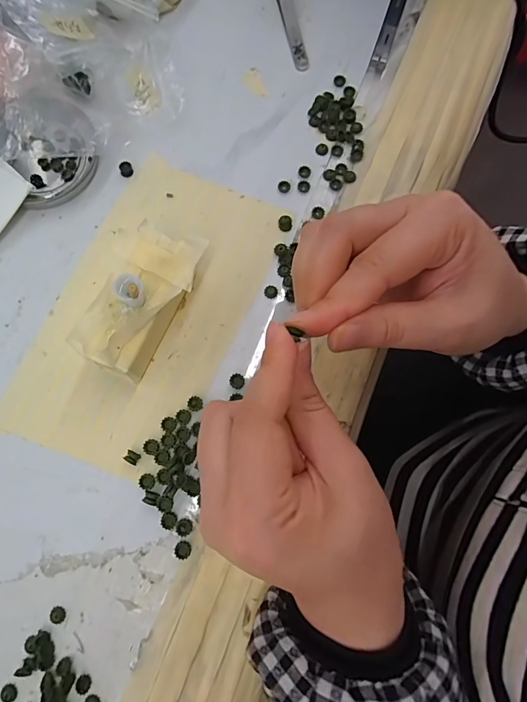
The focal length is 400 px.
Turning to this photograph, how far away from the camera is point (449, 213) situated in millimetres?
175

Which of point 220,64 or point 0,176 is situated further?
point 220,64

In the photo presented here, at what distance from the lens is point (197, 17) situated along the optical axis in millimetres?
297

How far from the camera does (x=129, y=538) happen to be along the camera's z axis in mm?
217

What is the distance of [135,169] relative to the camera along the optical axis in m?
0.264

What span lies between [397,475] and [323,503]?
21.0 cm

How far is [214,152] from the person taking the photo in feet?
0.891

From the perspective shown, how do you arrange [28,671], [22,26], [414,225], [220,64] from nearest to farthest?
[414,225], [28,671], [22,26], [220,64]

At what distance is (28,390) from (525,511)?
27.7cm

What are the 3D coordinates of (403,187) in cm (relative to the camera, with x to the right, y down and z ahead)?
(8.8, -10.5, 27.3)

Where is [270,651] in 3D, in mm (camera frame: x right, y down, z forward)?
(2, 134, 179)

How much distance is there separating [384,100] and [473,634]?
318 mm

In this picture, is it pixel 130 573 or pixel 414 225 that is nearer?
pixel 414 225

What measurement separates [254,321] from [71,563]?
0.172 metres

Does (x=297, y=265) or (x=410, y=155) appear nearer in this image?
(x=297, y=265)

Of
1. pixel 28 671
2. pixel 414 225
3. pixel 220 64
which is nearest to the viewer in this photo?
pixel 414 225

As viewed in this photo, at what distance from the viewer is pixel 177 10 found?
0.298 metres

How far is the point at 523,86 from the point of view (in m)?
1.263

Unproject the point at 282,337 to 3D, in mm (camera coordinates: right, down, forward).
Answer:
(6, -5, 163)

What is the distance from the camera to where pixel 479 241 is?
184mm

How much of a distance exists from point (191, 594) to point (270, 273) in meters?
0.190

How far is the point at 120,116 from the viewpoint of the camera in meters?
0.270

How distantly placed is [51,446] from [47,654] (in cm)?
10.6
